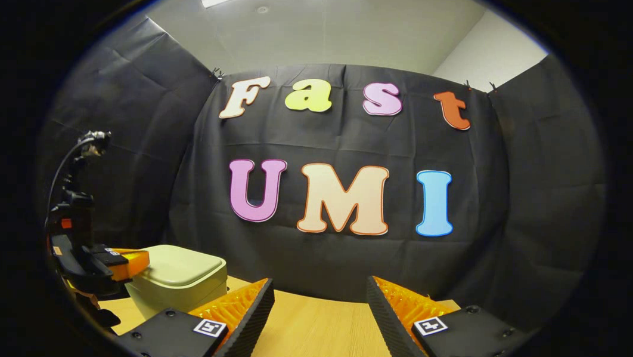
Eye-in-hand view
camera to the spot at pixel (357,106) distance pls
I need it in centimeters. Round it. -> about 88 cm
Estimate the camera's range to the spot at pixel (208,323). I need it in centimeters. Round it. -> about 6 cm
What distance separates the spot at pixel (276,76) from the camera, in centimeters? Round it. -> about 102 cm
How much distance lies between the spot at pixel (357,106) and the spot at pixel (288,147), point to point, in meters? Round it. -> about 0.40 m
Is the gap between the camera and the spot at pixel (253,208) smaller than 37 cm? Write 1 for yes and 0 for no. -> 0
